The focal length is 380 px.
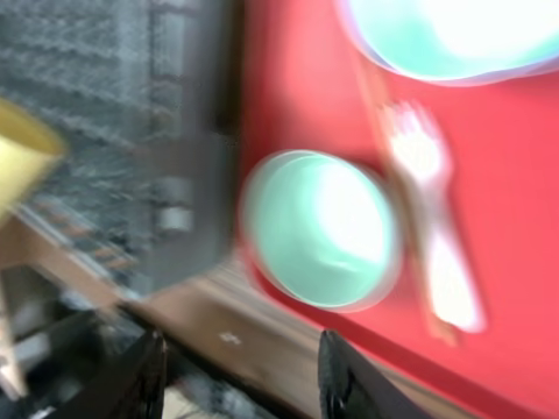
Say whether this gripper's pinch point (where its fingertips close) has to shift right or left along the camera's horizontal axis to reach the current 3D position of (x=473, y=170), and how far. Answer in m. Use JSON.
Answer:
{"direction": "right", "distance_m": 0.133}

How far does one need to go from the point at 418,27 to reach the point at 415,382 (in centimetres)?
26.9

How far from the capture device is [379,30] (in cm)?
24.0

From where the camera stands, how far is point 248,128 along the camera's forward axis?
0.354 metres

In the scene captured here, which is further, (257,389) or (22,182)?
(257,389)

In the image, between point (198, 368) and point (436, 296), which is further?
point (198, 368)

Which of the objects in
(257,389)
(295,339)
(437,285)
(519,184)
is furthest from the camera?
(257,389)

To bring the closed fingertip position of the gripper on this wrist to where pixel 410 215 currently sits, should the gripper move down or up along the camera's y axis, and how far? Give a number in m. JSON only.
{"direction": "up", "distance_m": 0.030}

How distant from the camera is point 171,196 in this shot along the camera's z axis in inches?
13.37

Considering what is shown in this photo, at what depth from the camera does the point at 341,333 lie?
33.6 centimetres

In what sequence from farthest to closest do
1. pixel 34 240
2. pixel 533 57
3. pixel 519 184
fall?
pixel 34 240, pixel 519 184, pixel 533 57

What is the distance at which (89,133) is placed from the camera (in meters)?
0.479

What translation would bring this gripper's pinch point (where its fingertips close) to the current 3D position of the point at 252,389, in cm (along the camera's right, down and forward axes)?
(-2.4, 18.1, 35.7)

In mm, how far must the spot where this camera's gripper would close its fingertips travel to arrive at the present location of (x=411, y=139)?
215

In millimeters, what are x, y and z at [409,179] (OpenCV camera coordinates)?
(89, -21, 273)

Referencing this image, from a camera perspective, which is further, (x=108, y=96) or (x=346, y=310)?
(x=108, y=96)

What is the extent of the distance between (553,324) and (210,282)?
0.324 metres

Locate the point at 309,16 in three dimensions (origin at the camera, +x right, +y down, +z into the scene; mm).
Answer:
(22, -148, 291)

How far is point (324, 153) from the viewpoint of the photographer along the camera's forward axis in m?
0.314

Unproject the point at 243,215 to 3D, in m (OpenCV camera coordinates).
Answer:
(-0.037, 0.007, 0.387)

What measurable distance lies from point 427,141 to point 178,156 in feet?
0.659

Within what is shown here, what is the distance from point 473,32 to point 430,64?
0.028 m

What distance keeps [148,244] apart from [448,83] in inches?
10.52

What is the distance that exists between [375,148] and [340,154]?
2.9cm

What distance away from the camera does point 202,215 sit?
37.8 cm

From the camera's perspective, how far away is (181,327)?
519mm

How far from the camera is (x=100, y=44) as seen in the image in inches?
17.15
